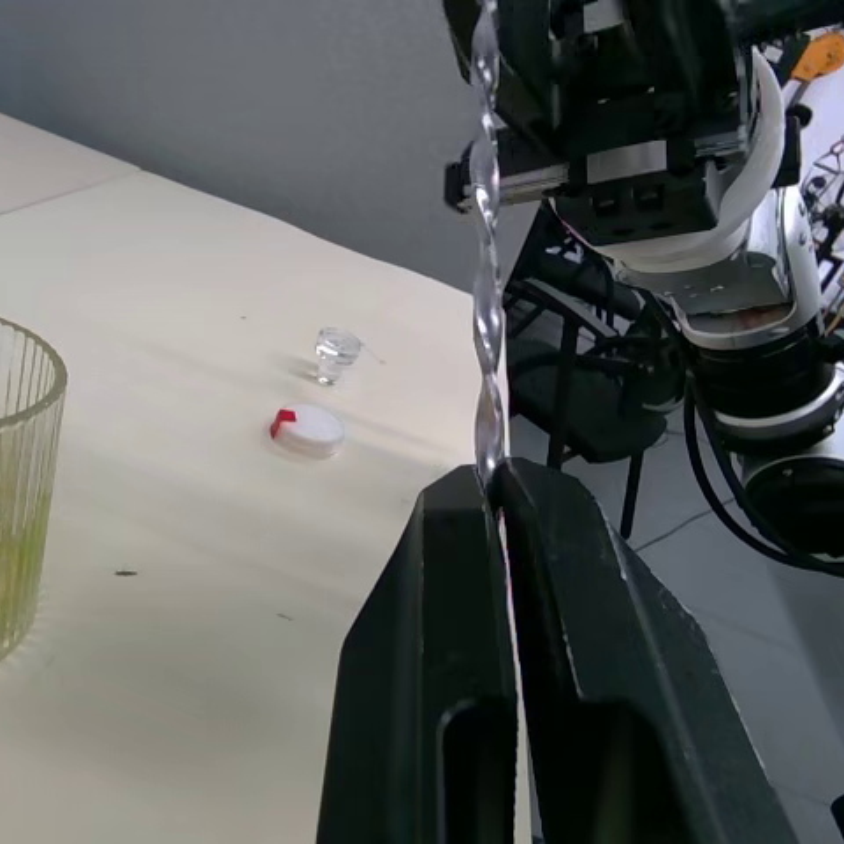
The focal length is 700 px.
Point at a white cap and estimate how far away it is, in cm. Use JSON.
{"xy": [306, 429], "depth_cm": 38.4}
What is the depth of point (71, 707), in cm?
21.4
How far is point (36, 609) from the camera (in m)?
0.24
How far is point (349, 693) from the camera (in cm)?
6.3
